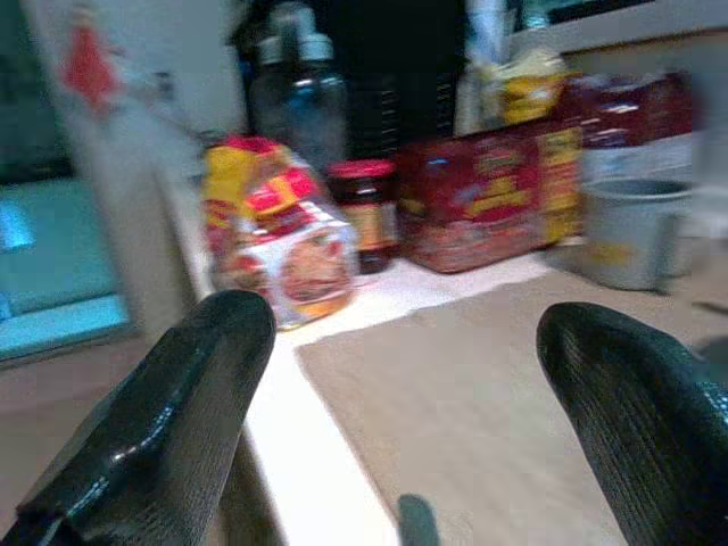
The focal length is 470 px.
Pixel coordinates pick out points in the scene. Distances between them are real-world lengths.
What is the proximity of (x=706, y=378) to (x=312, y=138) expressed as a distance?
0.44 metres

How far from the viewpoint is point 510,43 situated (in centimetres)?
69.5

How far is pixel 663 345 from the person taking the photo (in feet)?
0.23

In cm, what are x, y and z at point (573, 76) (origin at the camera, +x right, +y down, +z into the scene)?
(23.3, -22.2, 51.7)

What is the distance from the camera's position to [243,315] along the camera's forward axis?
3.36 inches

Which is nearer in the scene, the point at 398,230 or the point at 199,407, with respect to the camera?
the point at 199,407

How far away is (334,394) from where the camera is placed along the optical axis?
291mm

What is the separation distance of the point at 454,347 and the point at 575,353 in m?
0.24

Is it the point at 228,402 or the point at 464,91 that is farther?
the point at 464,91

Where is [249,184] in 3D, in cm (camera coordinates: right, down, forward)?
(-9.3, -7.0, 36.3)

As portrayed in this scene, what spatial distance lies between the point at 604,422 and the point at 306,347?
0.930ft

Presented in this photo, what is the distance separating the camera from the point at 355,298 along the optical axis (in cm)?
42.1

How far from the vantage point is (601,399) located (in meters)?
0.08

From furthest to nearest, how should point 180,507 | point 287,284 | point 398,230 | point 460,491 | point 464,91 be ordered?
point 464,91 > point 398,230 > point 287,284 > point 460,491 > point 180,507

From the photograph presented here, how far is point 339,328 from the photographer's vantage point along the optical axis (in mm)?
371

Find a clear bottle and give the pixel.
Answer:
(297, 97)

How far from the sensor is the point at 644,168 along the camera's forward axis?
1.594 feet
